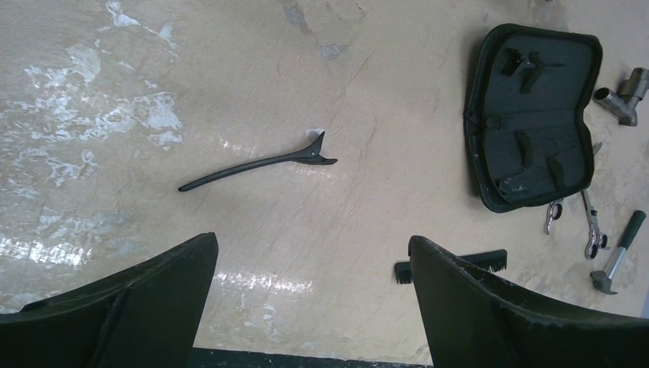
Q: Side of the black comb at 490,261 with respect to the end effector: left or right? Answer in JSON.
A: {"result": "right"}
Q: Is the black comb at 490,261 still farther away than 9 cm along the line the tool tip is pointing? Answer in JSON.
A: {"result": true}
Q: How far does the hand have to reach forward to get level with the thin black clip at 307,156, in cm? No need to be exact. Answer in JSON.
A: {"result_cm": 10}
